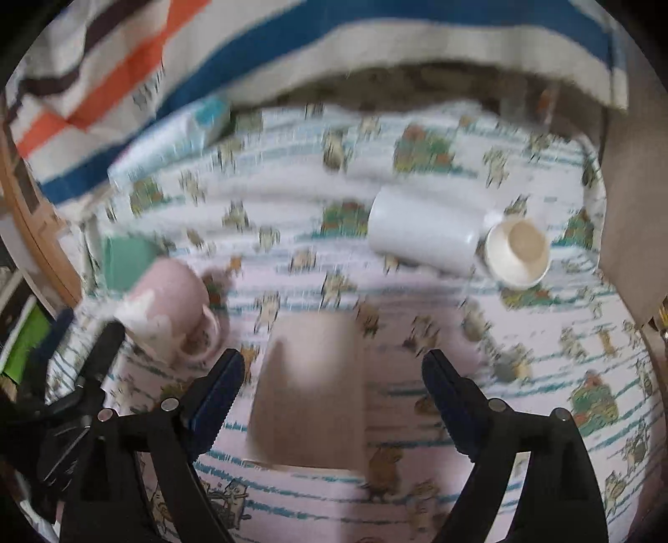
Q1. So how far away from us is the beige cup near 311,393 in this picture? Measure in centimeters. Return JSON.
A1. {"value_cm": 13.1}

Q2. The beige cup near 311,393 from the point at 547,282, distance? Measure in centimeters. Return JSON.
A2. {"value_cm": 30.1}

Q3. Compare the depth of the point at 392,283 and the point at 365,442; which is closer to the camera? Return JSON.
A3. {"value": "point at 365,442"}

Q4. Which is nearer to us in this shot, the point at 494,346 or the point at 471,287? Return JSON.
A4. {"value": "point at 494,346"}

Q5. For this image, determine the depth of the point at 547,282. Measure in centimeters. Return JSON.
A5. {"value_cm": 23.6}

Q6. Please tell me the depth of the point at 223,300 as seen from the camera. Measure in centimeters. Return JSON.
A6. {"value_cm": 29.1}

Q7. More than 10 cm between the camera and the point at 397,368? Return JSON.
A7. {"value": true}

